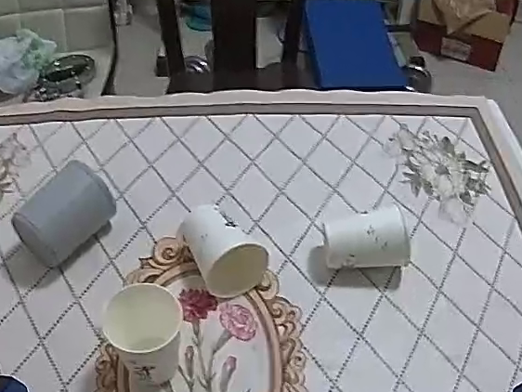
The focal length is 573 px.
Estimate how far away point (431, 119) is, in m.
0.855
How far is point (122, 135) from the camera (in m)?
0.811
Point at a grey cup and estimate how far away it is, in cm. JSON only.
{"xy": [64, 211], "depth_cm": 61.9}
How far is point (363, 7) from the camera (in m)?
2.070
